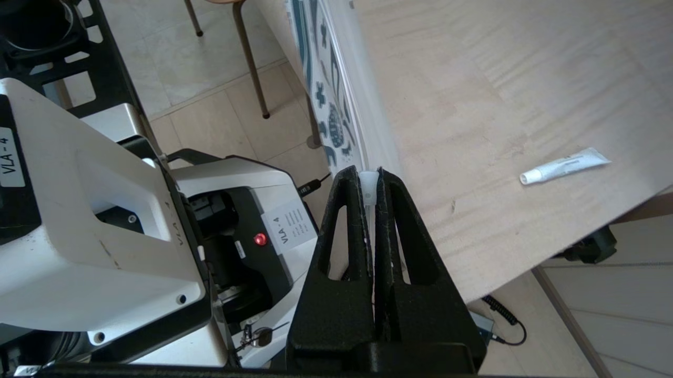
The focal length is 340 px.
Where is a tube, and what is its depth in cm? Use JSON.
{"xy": [564, 165], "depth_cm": 25.9}
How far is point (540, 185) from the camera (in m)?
0.265
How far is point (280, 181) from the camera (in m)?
0.803
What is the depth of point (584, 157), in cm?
26.0
